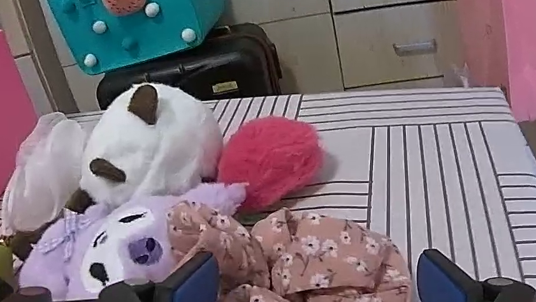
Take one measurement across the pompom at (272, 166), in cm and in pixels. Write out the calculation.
Real size ≈ 4.8 cm
Opposite edges: (245, 121), (289, 194)
Apparent size = √((289 − 245)² + (194 − 121)²) = 85 px
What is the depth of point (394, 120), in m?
0.319
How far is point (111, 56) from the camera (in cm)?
88.7
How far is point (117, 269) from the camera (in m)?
0.183
